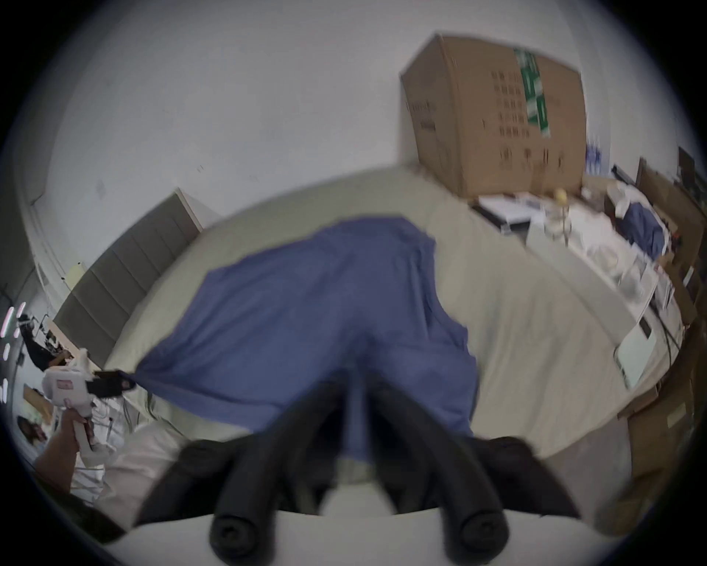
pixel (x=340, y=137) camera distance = 91.1 cm
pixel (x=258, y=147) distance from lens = 92.5 cm
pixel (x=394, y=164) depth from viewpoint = 97.8 cm
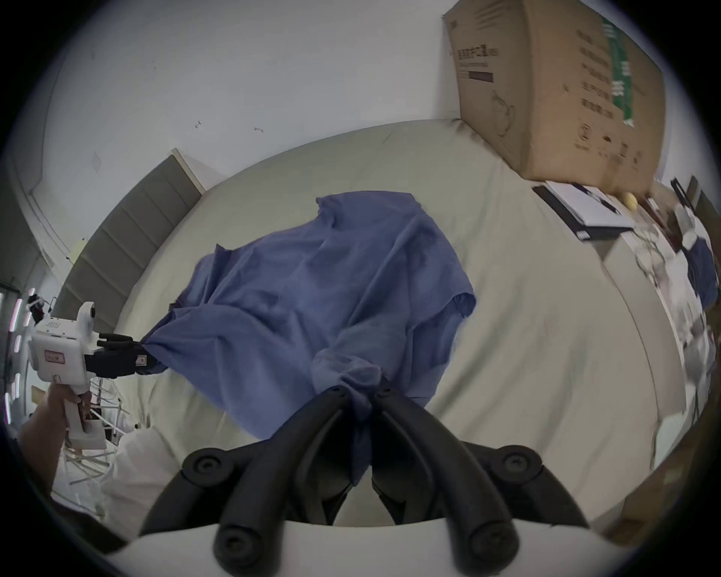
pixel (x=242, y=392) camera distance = 20.4 cm
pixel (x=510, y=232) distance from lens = 26.0 cm
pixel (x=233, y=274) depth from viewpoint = 32.2 cm
